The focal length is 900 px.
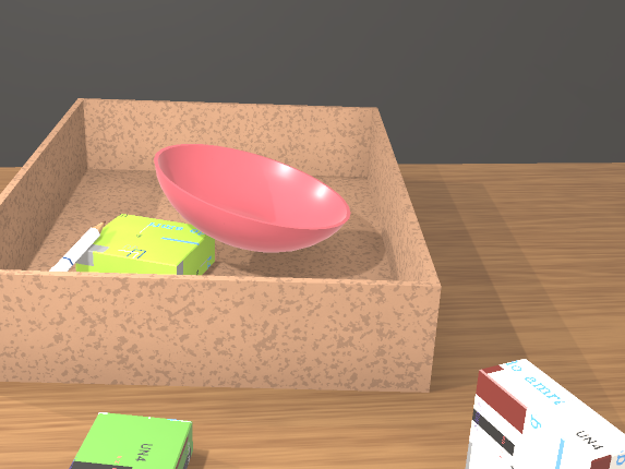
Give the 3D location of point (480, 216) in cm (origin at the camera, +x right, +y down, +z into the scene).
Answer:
(15.8, -1.7, 85.0)

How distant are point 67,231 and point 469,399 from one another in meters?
0.385

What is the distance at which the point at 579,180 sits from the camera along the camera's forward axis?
0.957 m

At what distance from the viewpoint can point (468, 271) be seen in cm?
73.8

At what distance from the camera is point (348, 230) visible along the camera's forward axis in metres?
0.797

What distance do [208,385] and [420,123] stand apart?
854 millimetres

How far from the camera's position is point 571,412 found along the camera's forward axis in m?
0.429

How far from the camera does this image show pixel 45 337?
0.546 metres

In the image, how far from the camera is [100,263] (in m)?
0.663

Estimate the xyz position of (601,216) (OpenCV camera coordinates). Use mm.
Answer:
(275, -17, 863)

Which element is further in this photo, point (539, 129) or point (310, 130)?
point (539, 129)

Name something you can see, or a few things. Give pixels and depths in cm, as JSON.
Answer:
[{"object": "pencil", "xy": [79, 249], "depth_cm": 65.2}, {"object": "bowl", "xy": [249, 196], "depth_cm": 77.0}, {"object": "box", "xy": [148, 248], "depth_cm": 67.1}]

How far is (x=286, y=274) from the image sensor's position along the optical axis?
0.710 metres

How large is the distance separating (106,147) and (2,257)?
0.292 m

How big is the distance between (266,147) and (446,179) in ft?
0.628

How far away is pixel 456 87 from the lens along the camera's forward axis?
4.361 feet
